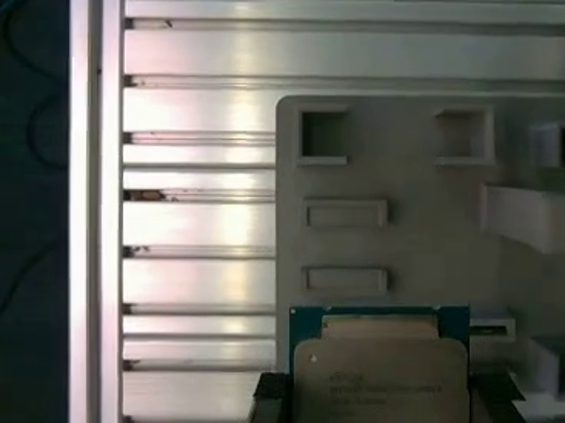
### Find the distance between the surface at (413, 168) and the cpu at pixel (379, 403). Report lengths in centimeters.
The distance is about 28.1 cm.

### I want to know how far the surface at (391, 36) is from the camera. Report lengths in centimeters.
It's about 41.3 cm away.

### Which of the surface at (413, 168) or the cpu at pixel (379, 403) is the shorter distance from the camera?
It looks like the cpu at pixel (379, 403) is nearer.

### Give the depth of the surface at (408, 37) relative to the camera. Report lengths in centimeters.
The depth is 41.3 cm.

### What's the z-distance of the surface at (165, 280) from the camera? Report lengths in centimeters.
It's 44.0 cm away.

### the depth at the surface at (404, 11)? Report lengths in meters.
Close to 0.412 m.

